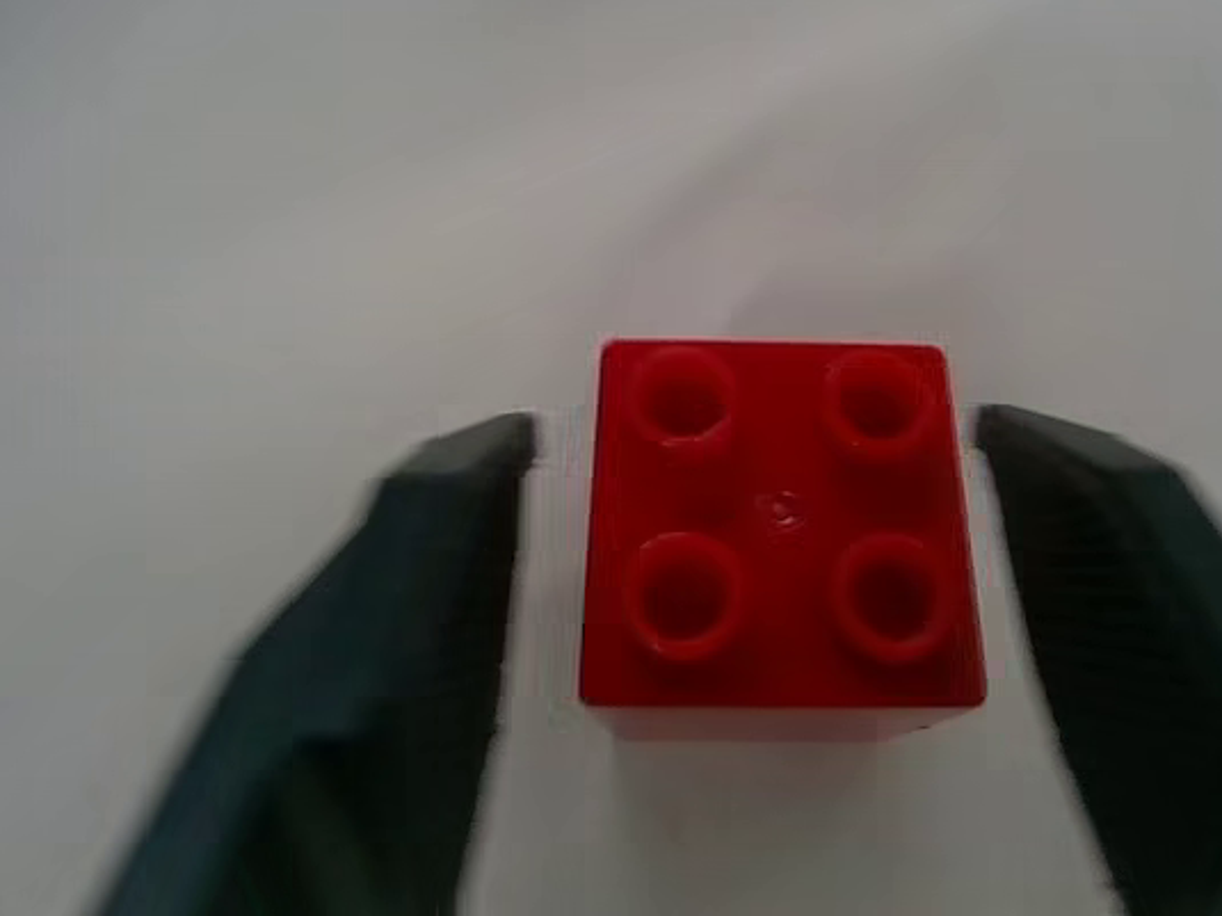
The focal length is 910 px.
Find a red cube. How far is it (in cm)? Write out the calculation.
Pixel: (784, 526)
Edge pixels: (588, 535), (967, 542)
Span in pixels = sqrt((967 - 588)**2 + (542 - 535)**2) = 379 px
True span ~ 3.6 cm
Distance = focal length * true span / span in pixels = 910 * 3.6 / 379 = 8.6 cm
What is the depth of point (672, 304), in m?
0.134
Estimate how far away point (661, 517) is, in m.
0.086
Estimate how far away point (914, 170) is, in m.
0.145
